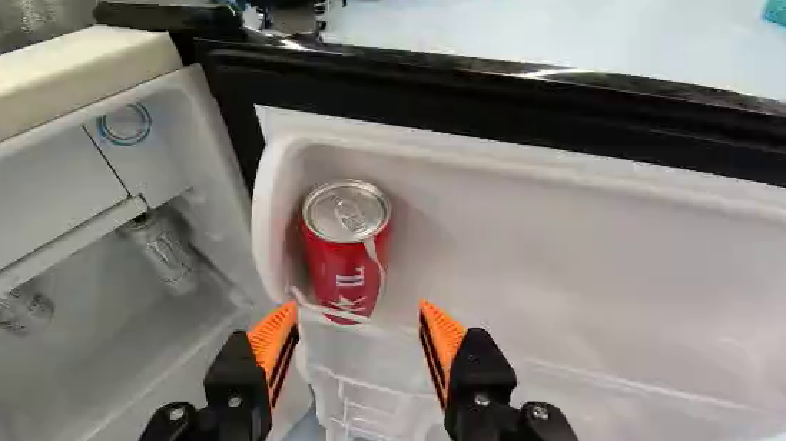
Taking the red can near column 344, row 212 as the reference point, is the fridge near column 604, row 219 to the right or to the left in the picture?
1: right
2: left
1
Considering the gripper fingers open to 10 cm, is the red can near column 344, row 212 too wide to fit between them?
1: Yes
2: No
2
